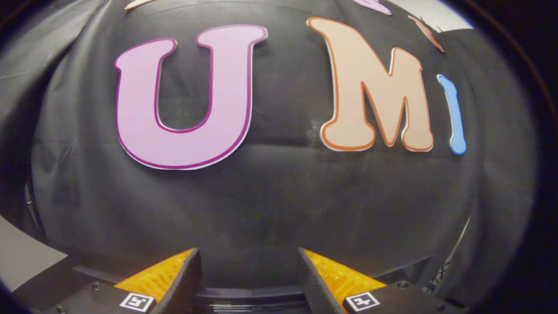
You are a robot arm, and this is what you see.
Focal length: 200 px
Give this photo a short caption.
Colourful letter cutouts on black cloth
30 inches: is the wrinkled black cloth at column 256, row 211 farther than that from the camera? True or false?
False.
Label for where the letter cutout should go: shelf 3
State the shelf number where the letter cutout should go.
The letter cutout should go on shelf 3.
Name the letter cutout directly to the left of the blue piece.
the letter M
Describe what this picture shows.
Seen through a wide-angle lens, two gripper fingers with yellow-orange inner faces point towards a purple U, a tan M and a blue piece on black cloth.
